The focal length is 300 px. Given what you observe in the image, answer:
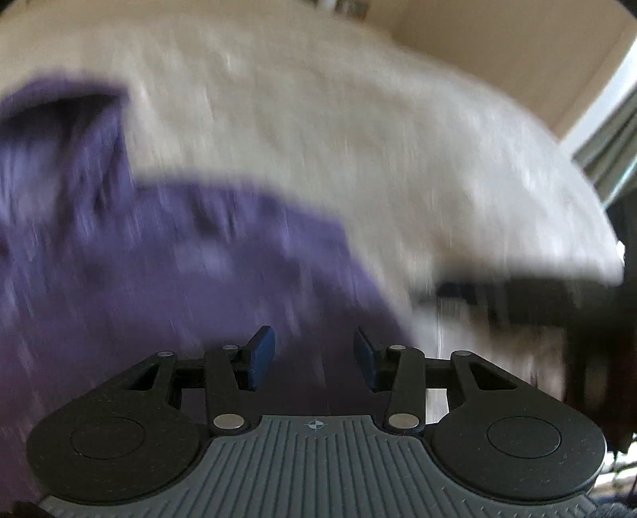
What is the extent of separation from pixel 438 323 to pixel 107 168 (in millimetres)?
293

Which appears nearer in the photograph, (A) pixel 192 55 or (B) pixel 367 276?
(B) pixel 367 276

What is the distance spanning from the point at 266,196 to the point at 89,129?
0.637 ft

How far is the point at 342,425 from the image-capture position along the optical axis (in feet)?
0.20

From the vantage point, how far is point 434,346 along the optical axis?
19.0 centimetres

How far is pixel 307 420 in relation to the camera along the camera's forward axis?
0.06 m

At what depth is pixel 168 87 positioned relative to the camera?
0.965 ft

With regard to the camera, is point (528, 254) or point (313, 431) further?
point (528, 254)

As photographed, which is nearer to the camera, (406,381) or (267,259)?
(406,381)

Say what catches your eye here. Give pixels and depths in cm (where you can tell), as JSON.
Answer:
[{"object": "garment", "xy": [179, 271], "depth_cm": 18.0}, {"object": "bedspread", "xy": [358, 139], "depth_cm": 27.9}, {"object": "curtain", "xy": [609, 148]}]

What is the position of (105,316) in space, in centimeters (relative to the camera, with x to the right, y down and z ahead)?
(-13.7, 3.1, 15.3)

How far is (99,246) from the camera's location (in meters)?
0.17

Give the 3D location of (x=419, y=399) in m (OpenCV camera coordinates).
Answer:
(0.026, 0.034, 0.068)

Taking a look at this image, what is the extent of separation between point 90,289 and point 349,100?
1.063 ft

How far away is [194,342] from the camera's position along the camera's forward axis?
15.8cm

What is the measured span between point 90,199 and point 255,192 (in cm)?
14.0

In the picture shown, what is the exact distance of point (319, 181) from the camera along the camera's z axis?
258 mm

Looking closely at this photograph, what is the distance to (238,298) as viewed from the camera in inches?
7.10
